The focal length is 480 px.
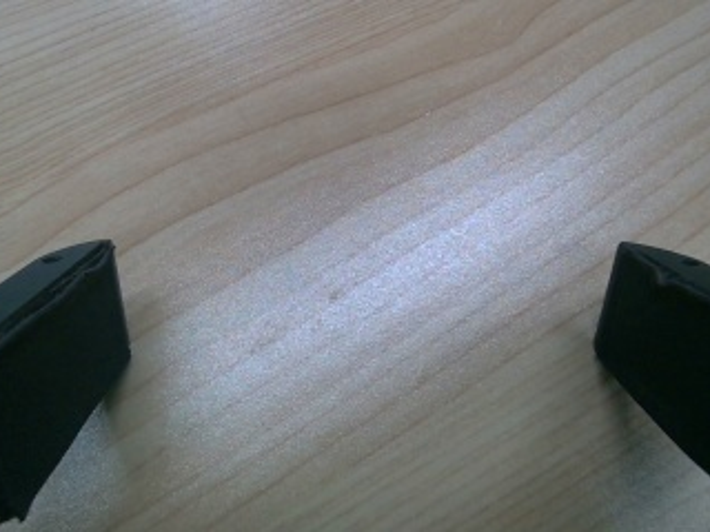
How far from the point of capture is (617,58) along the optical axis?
0.135m

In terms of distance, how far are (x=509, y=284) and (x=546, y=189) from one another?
0.089 ft

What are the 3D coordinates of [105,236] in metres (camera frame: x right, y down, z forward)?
(-0.056, -0.007, 0.105)

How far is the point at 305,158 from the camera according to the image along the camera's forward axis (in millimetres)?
115

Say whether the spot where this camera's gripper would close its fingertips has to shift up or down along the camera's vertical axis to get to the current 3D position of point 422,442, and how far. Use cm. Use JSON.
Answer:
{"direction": "down", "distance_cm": 3.2}

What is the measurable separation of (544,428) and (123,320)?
0.082 m

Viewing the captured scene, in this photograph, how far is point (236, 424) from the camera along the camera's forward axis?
9.2 cm

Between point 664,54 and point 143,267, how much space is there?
0.485 ft

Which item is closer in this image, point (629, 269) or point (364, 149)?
point (629, 269)

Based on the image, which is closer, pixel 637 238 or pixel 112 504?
pixel 112 504

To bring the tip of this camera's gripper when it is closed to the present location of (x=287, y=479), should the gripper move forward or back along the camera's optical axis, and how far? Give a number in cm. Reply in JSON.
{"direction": "back", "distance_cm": 2.3}

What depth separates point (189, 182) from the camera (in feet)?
0.364

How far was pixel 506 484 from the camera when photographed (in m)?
0.092

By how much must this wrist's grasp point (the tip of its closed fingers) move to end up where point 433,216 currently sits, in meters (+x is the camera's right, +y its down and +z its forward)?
(0.014, -0.014, 0.000)

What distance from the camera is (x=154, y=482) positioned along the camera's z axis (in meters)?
0.087

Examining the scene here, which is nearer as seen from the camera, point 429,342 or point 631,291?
point 631,291

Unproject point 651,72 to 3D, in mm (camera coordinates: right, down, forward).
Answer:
(80, -53, 133)

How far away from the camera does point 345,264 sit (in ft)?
0.347

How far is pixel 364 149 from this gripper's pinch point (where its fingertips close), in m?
0.031

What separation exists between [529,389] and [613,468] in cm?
2.1

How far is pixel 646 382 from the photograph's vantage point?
2.97 inches

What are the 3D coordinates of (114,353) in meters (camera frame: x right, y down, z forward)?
(-0.041, 0.015, 0.080)

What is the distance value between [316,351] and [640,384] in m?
0.057

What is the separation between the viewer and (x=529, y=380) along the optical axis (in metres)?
0.099

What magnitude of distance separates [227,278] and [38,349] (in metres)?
0.045
